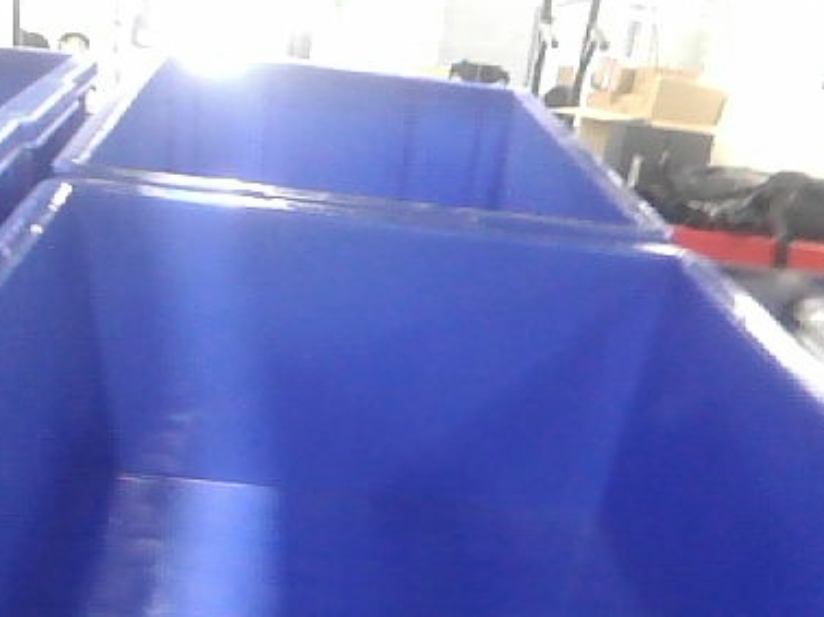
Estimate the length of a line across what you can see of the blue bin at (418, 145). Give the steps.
True span ≈ 33.2 cm
Endpoints: (103, 111), (601, 166)
Span in pixels = √((601 − 103)² + (166 − 111)²) = 501 px
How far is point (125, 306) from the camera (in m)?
0.566
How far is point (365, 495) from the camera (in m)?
0.621
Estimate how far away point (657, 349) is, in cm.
57.1
